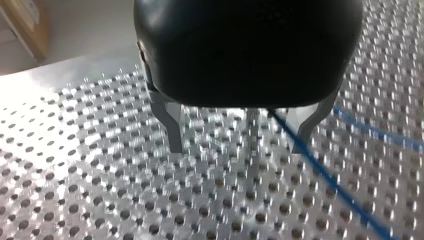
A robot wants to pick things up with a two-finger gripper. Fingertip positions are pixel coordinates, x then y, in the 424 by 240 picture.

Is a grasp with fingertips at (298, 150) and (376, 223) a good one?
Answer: Yes

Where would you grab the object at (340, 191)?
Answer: [[294, 151], [379, 221]]

